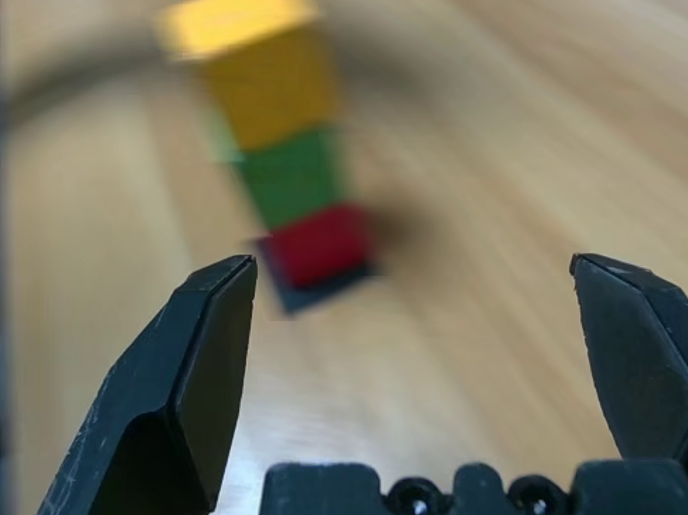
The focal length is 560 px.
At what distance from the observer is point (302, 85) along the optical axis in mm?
183

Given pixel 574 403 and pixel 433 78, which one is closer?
pixel 574 403

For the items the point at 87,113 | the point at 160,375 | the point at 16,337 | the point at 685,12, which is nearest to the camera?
the point at 160,375

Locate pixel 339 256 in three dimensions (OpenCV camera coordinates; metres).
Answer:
(-0.002, 0.000, 0.247)

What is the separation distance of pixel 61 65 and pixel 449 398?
1.306ft

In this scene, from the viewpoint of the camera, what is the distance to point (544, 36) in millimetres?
336

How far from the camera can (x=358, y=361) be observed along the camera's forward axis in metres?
0.226

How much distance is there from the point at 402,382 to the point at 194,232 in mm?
141

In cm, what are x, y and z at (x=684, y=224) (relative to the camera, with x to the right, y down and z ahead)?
(14.5, -1.4, 23.2)

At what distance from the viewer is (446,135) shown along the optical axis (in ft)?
0.983

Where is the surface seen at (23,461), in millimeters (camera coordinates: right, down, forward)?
(-132, 84, 230)

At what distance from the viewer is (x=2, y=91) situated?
42.6 cm

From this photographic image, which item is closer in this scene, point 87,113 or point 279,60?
point 279,60

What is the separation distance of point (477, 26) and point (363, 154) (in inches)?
5.21

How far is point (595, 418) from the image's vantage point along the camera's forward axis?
19.2 cm

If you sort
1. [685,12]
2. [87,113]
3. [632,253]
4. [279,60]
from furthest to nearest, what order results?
[87,113] → [685,12] → [632,253] → [279,60]

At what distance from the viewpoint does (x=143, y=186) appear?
325 mm

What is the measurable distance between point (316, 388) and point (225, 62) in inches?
4.97

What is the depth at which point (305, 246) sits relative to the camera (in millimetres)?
236

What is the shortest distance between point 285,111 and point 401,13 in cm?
24.0

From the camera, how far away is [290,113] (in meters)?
0.189

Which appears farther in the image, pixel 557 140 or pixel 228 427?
pixel 557 140

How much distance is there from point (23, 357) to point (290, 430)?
0.465 feet
